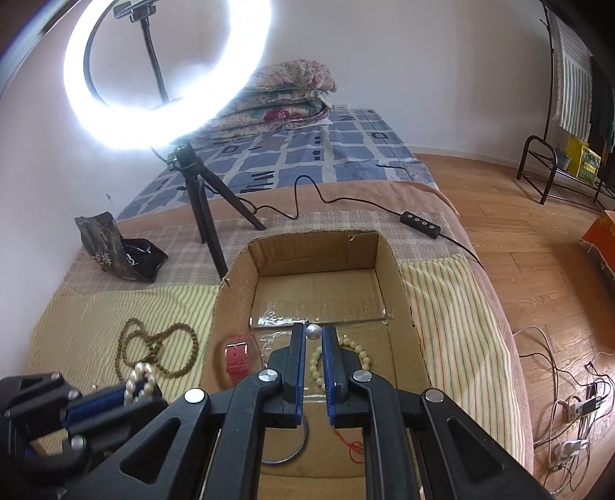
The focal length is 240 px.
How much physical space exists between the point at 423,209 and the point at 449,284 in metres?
0.185

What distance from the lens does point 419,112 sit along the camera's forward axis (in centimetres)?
116.7

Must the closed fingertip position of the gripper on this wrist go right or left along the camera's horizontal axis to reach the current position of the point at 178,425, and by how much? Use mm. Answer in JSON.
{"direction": "left", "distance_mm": 41}

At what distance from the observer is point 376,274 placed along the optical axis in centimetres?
28.5

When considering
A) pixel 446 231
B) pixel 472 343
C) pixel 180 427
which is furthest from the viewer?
pixel 446 231

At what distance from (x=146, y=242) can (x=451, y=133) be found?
1.771 m

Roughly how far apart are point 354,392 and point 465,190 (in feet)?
4.361

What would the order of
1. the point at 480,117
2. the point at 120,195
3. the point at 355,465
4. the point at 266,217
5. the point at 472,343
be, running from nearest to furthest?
1. the point at 355,465
2. the point at 472,343
3. the point at 266,217
4. the point at 120,195
5. the point at 480,117

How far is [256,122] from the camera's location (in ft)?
2.914

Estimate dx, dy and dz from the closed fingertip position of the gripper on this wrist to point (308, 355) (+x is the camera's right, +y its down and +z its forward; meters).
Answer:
(-0.003, 0.054, 0.103)

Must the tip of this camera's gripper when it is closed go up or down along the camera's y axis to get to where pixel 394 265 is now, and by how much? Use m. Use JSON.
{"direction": "up", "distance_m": 0.038}

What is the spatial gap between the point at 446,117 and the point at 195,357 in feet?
5.820

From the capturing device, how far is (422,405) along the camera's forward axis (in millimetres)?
64

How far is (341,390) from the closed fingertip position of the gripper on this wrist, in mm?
58

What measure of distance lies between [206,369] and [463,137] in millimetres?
1855

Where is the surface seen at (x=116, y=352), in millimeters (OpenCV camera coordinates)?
(-295, 130, 254)

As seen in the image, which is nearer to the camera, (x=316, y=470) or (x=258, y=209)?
(x=316, y=470)

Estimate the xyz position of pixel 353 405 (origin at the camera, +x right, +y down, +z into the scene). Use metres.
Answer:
(0.014, 0.045, 0.067)

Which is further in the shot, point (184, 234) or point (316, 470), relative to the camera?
point (184, 234)

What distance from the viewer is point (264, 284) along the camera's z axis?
0.302 meters

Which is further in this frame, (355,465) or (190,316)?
(190,316)

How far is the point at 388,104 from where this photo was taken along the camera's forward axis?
3.848ft

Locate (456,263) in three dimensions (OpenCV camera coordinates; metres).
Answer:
(0.202, -0.006, 0.280)

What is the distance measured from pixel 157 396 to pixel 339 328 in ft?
0.653

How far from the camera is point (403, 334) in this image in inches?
7.78

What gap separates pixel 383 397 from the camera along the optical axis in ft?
0.217

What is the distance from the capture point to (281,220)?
41.0 cm
